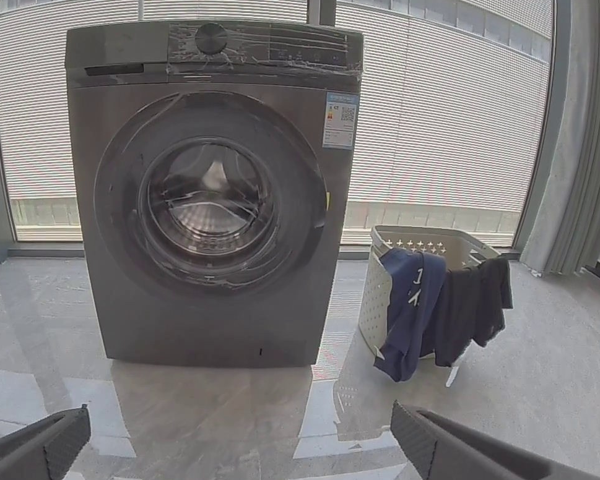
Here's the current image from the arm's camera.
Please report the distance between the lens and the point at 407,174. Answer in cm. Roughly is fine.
about 162 centimeters
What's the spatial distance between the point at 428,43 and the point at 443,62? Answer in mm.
about 118 millimeters
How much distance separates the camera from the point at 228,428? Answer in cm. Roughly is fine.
about 66 centimeters
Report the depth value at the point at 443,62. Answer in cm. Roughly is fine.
about 143 centimeters
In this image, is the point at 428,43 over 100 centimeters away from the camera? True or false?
true
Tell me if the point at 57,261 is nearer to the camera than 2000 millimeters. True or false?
true
